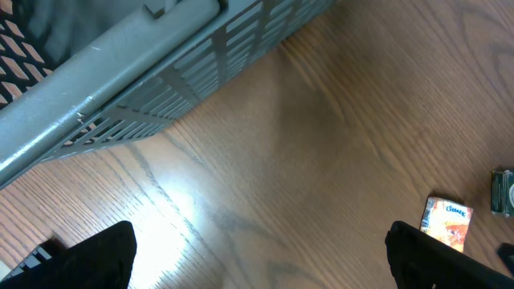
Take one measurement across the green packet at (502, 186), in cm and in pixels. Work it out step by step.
Physical span ~ 6.3 cm
Edge pixels: (502, 170), (502, 214)
Span in pixels = 214 - 170 = 44 px
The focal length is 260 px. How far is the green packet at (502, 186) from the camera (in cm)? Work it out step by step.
Depth = focal length * physical span / span in pixels = 260 * 6.3 / 44 = 37.2 cm
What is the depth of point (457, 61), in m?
0.387
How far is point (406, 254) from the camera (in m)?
0.079
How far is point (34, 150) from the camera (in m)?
0.109
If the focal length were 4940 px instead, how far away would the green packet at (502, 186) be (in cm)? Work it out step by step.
Depth = focal length * physical span / span in pixels = 4940 * 6.3 / 44 = 707.3 cm
